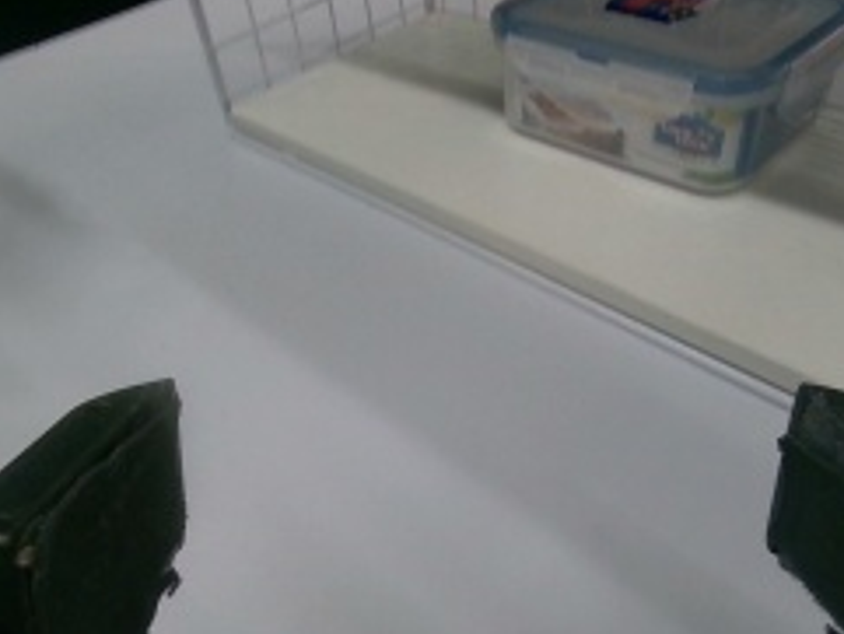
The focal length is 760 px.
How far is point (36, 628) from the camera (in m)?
0.06
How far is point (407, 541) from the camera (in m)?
0.21
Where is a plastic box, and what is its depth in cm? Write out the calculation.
Position in the image: (674, 68)
Edge pixels: (506, 82), (828, 82)
Size in the image = 828 - 506 = 322 px
Real size ≈ 12.1 cm
Distance from the camera = focal length · real size / size in the image = 760 · 12.1 / 322 = 28.6 cm
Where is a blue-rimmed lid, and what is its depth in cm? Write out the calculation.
Position in the image: (719, 29)
Edge pixels: (499, 33), (835, 33)
Size in the image = 835 - 499 = 336 px
Real size ≈ 12.0 cm
Distance from the camera = focal length · real size / size in the image = 760 · 12.0 / 336 = 27.1 cm
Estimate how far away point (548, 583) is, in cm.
20.0
